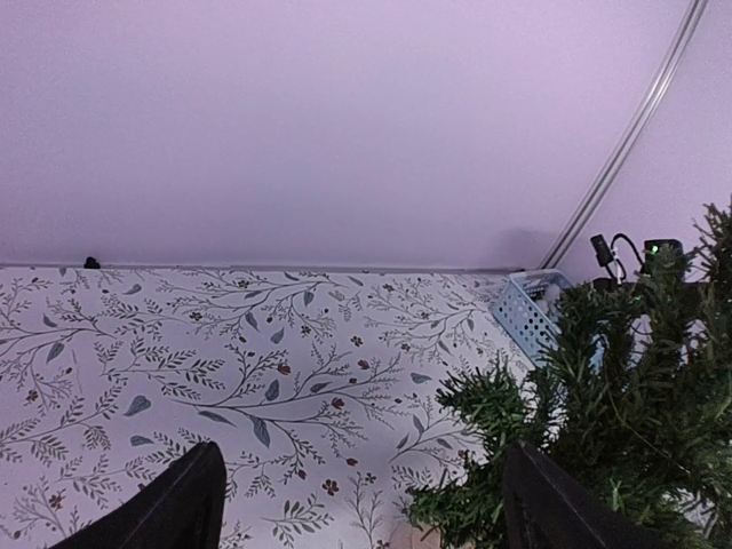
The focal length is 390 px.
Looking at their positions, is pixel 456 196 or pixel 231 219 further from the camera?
pixel 456 196

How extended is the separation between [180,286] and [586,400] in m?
0.468

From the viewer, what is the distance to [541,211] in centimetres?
79.6

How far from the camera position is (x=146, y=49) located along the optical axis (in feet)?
1.069

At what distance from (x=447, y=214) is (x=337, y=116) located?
0.967 feet

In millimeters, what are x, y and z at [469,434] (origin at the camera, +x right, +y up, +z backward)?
(137, -211, -458)

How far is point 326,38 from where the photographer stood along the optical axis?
15.81 inches

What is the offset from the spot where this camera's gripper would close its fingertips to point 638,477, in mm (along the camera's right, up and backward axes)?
(148, -60, -59)

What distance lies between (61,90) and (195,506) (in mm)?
446

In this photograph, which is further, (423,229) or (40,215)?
(423,229)

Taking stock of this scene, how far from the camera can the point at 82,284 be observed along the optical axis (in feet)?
1.342

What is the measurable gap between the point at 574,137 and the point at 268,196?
1.986 feet

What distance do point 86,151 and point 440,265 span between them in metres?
0.647

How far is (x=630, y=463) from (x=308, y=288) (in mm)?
473

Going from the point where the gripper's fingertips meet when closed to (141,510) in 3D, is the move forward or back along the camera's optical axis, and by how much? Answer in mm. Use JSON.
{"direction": "back", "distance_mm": 36}

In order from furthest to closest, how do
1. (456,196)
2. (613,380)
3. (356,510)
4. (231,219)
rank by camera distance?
(456,196), (231,219), (356,510), (613,380)

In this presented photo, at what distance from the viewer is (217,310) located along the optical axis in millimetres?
470

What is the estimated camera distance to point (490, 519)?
14.9cm

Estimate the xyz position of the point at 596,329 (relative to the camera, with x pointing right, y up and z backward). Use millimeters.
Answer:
(135, -35, -196)

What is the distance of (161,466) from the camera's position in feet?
0.975

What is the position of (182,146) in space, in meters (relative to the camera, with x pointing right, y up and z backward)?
(-0.216, 0.147, -0.419)

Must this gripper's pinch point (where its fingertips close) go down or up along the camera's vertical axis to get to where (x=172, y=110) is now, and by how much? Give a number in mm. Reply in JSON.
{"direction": "up", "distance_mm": 234}

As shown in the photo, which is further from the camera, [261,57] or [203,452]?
[261,57]

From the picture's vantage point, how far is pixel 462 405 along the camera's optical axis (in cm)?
19.6

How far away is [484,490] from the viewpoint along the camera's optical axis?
6.16 inches

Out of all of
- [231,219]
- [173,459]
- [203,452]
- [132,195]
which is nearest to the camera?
[203,452]

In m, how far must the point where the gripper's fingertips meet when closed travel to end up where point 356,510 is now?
0.304
